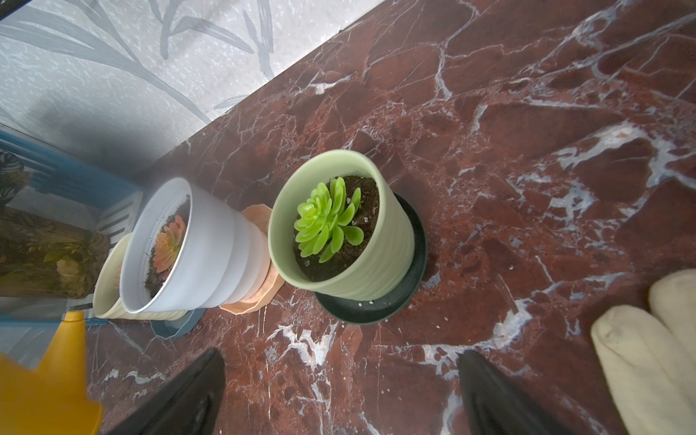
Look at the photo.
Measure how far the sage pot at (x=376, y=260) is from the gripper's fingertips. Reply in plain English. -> About 2.9 inches from the sage pot at (x=376, y=260).
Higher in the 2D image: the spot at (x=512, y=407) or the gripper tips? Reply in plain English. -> In the 2D image, the gripper tips appear higher than the spot at (x=512, y=407).
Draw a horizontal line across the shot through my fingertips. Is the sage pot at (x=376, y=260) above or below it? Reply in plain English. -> In the shot, the sage pot at (x=376, y=260) is above the fingertips.
